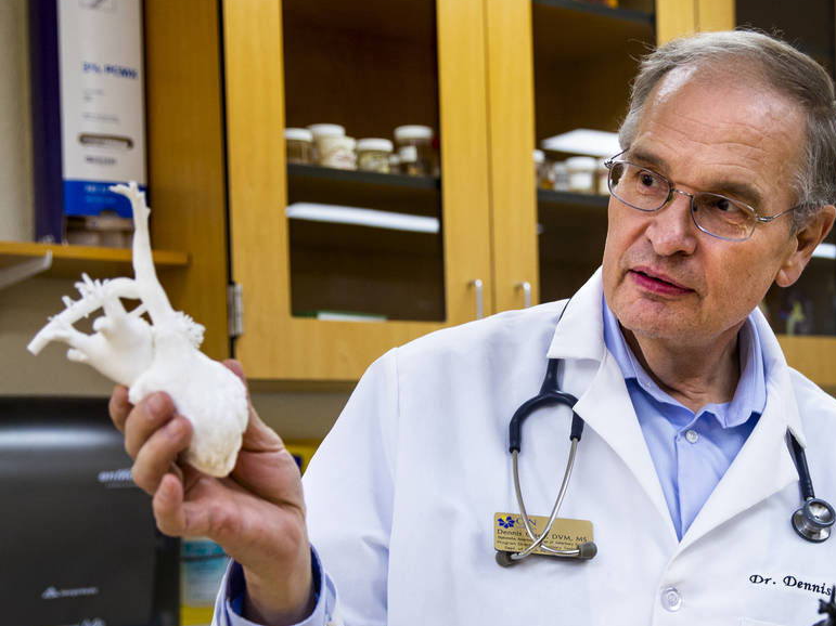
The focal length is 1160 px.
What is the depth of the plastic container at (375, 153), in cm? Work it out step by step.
Edges: (356, 155), (393, 155)
Real size ≈ 5.7 cm
Apparent size = 393 - 356 = 37 px
Depth = focal length * real size / apparent size = 1160 * 5.7 / 37 = 178.7 cm
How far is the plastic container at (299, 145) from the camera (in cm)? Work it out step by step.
Edges: (299, 127), (299, 164)
Real size ≈ 5.3 cm
Apparent size = 164 - 127 = 37 px
Depth = focal length * real size / apparent size = 1160 * 5.3 / 37 = 166.2 cm
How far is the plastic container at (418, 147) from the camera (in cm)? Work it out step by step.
Edges: (415, 124), (415, 175)
Real size ≈ 7.9 cm
Apparent size = 175 - 124 = 51 px
Depth = focal length * real size / apparent size = 1160 * 7.9 / 51 = 179.7 cm
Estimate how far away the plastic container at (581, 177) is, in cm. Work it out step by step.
Edges: (581, 156), (581, 192)
Real size ≈ 6.1 cm
Apparent size = 192 - 156 = 36 px
Depth = focal length * real size / apparent size = 1160 * 6.1 / 36 = 196.6 cm
